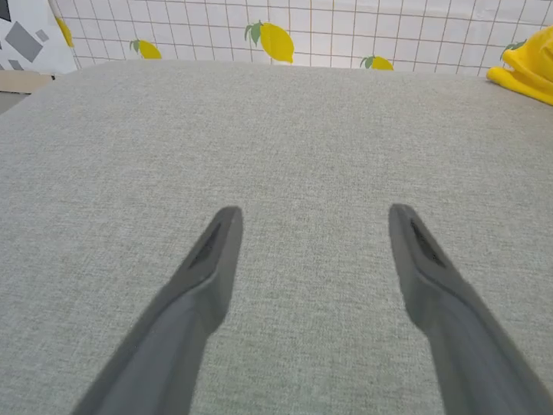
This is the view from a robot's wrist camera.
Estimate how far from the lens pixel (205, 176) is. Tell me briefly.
I'd say 248 millimetres.
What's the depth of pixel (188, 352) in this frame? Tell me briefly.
Depth: 74 millimetres.
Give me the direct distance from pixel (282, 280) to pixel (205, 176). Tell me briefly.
My estimate is 96 millimetres.
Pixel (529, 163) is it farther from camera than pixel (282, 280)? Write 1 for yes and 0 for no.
1
